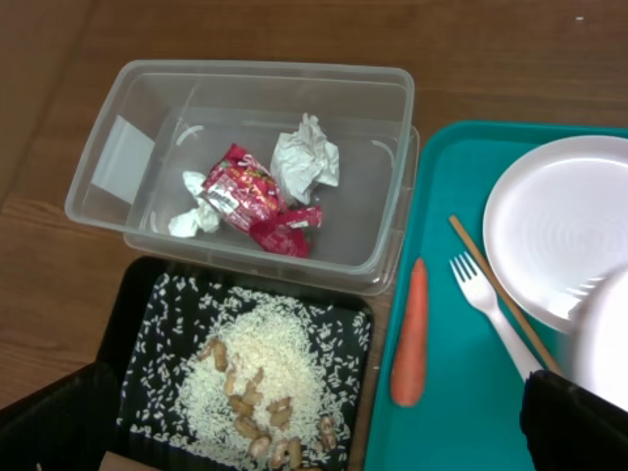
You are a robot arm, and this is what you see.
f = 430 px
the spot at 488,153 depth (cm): 42.2
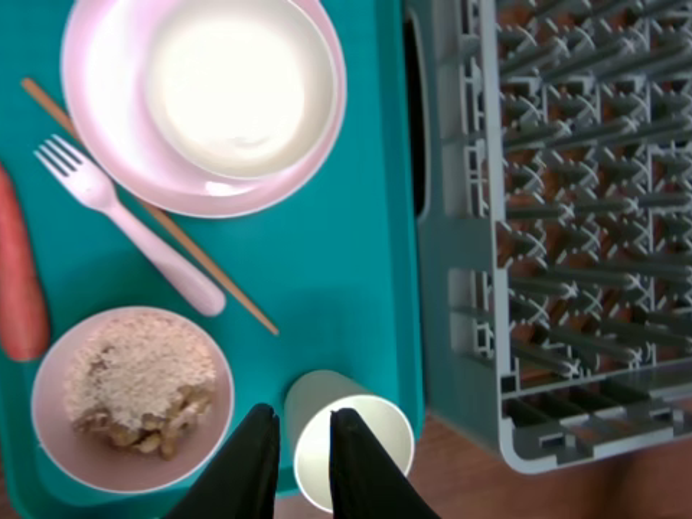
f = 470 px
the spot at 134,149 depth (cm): 30.3
